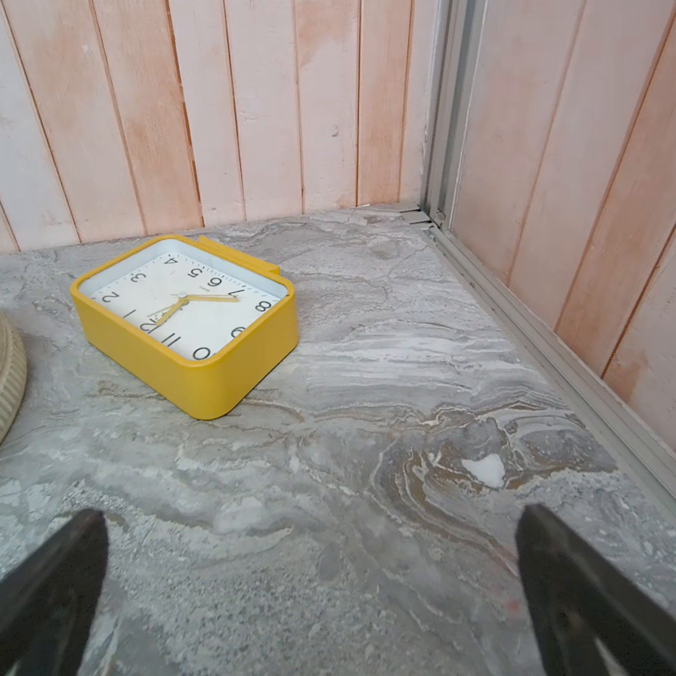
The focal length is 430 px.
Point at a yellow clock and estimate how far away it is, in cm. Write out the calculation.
Position in the image: (189, 309)
Opposite edges: (138, 377), (232, 249)
Span in pixels = sqrt((232 - 138)^2 + (377 - 249)^2) = 159 px
True span: about 11.4 cm
Depth = focal length * true span / span in pixels = 430 * 11.4 / 159 = 30.8 cm
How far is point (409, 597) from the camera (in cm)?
18.3
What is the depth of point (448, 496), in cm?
21.9
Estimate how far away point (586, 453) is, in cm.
23.7
